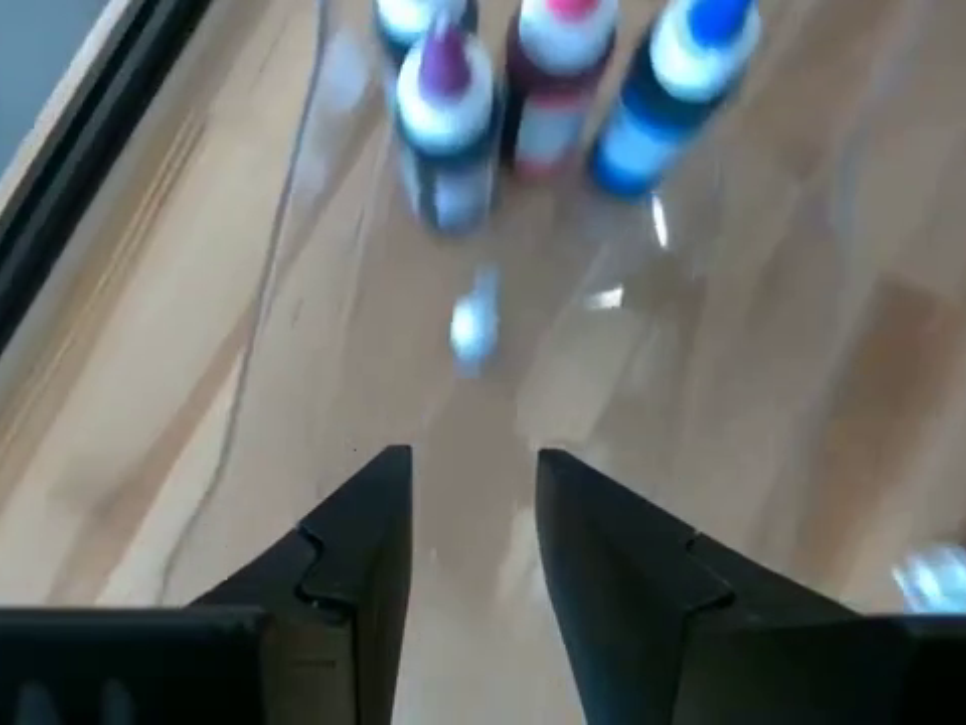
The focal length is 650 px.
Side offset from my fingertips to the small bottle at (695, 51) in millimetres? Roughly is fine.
64mm to the right or so.
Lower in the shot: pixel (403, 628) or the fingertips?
In the shot, pixel (403, 628) appears lower than the fingertips.
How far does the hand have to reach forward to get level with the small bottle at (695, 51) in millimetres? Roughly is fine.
It's 103mm.
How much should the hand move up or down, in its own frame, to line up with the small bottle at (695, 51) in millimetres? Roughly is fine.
Offset is 77mm up.
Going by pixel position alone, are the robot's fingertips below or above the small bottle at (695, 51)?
In the photo, the robot's fingertips are below the small bottle at (695, 51).
